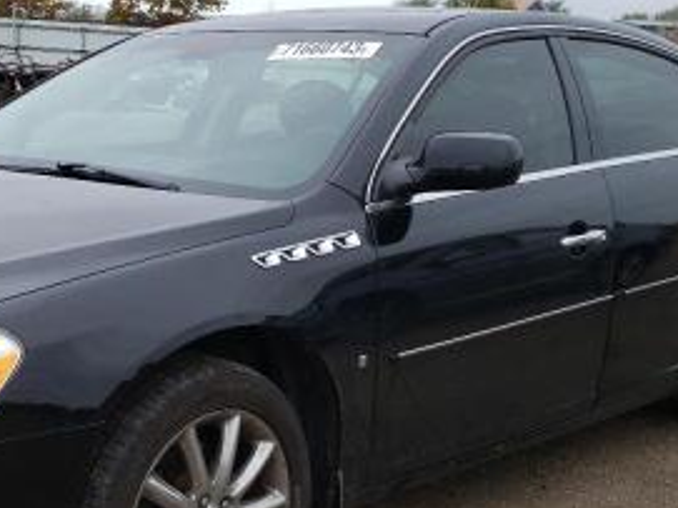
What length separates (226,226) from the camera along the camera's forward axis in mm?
3173

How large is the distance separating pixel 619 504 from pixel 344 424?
59.5 inches

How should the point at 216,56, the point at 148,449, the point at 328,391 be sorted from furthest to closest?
the point at 216,56 → the point at 328,391 → the point at 148,449

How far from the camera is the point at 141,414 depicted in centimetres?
282

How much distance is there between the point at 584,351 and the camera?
424cm

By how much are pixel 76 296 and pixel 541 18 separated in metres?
2.28

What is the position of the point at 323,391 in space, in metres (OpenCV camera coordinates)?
(-0.04, 0.35, 3.34)

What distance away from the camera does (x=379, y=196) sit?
3491 mm

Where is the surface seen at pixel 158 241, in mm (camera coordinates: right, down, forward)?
(-411, -30, 3019)

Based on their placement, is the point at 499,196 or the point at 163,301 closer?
the point at 163,301

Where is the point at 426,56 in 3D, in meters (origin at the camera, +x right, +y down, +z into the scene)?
(0.24, -0.56, 3.88)

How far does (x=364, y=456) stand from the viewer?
3466 mm

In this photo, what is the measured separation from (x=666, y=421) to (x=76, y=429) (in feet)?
11.1

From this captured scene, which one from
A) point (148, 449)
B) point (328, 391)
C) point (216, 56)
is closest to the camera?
point (148, 449)

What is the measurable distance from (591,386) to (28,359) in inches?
88.5

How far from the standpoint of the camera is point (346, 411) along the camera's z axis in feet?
11.1

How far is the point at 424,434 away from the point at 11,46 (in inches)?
1634

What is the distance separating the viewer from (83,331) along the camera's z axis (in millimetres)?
2725

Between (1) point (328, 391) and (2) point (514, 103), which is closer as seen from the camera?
(1) point (328, 391)

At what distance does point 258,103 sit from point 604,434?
7.31 feet

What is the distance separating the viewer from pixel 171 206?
328 centimetres

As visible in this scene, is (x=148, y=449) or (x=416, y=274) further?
(x=416, y=274)

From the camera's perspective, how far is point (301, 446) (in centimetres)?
324
